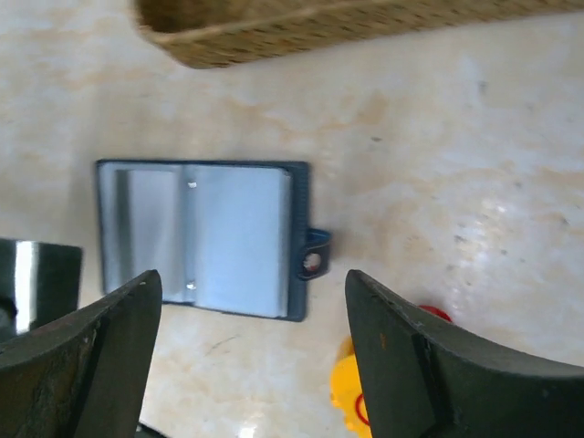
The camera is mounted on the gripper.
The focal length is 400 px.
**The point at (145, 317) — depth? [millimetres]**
Around 121 millimetres

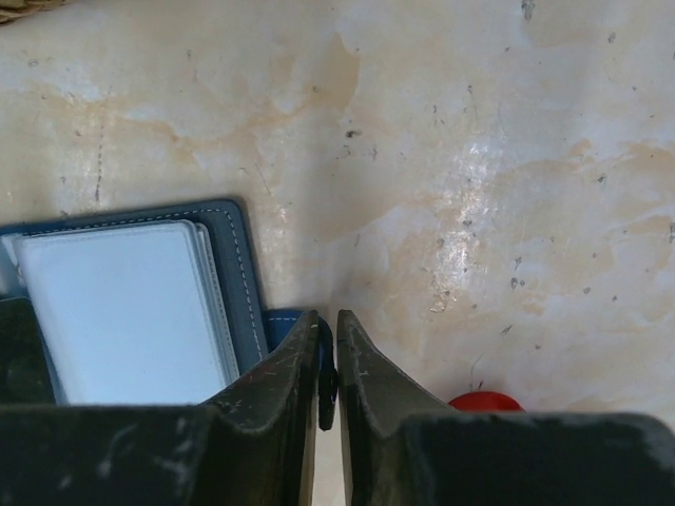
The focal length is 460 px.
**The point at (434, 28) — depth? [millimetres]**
Around 130 millimetres

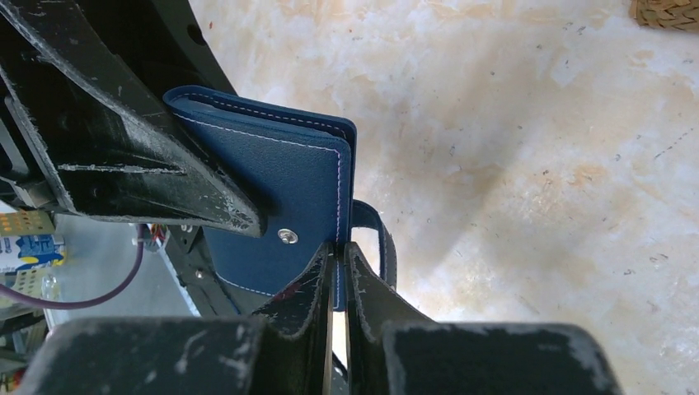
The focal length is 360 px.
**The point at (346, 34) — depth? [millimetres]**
Around 268 millimetres

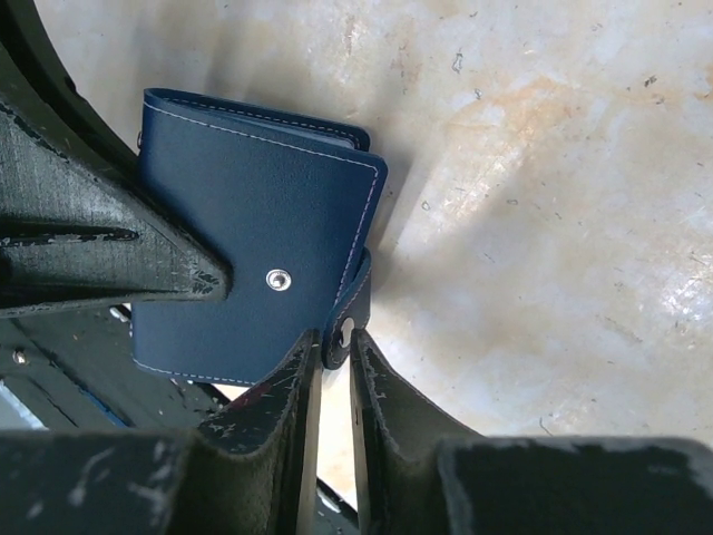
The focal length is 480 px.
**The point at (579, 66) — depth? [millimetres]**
Around 138 millimetres

